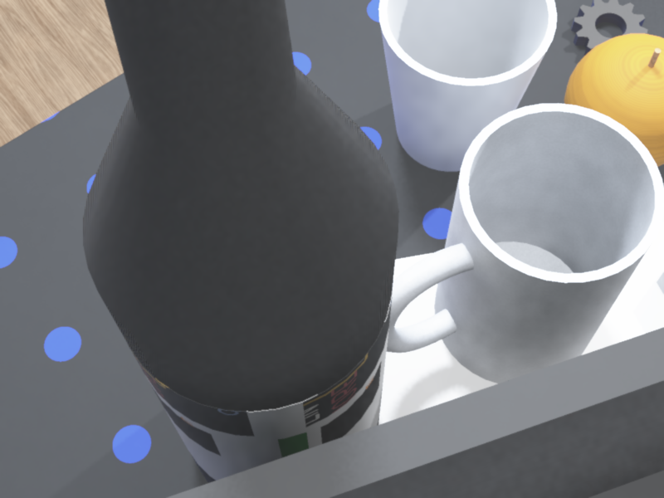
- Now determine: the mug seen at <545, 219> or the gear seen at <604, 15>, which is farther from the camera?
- The gear
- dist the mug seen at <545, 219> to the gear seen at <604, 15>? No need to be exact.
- 13 cm
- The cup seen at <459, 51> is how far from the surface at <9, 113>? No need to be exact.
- 106 cm
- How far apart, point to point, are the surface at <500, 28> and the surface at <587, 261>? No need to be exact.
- 11 cm
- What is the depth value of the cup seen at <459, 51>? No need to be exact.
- 46 cm
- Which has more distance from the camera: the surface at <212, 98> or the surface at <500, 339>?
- The surface at <500, 339>
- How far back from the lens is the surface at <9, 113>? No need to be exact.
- 139 cm
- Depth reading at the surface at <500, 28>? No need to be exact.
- 44 cm
